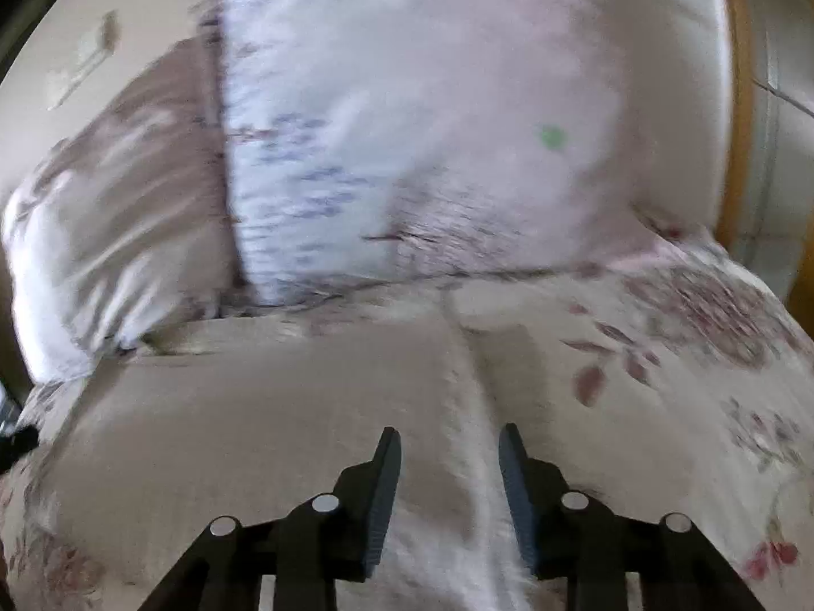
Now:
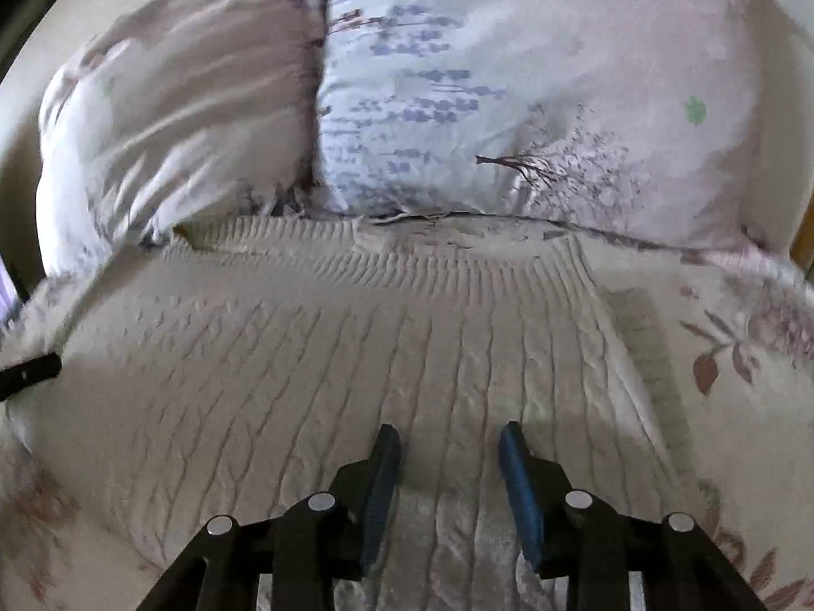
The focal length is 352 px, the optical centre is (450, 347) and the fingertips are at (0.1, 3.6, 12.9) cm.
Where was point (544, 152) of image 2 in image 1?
[418, 219]
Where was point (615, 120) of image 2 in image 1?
[476, 173]
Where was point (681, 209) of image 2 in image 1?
[562, 232]
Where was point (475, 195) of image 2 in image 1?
[371, 269]
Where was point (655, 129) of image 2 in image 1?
[515, 169]
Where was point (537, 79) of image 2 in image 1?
[398, 157]
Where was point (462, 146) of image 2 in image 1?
[350, 231]
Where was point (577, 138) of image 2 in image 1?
[445, 199]
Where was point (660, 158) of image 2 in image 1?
[527, 193]
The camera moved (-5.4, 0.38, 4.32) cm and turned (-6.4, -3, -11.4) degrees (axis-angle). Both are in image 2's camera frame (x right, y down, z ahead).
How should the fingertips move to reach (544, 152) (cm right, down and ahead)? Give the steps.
Same point in image 1: (418, 219)
Lens distortion: too large to triangulate
Depth by eye ≈ 21.8 cm
Right of the camera ≈ 6.7 cm
Down from the camera ≈ -14.0 cm
From the fingertips = (right, down, depth) - fingertips = (6.7, -14.0, 21.8) - (0.1, 3.6, 12.9) = (6.6, -17.6, 8.9) cm
Would closing now pinch that exact spot? no
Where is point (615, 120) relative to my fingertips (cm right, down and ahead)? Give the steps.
Same point in image 1: (476, 173)
Lens distortion: too large to triangulate
Depth by eye ≈ 18.8 cm
Right of the camera ≈ 11.5 cm
Down from the camera ≈ -15.9 cm
From the fingertips = (right, down, depth) - fingertips = (11.5, -15.9, 18.8) - (0.1, 3.6, 12.9) = (11.4, -19.5, 5.9) cm
Would closing now pinch that exact spot? no
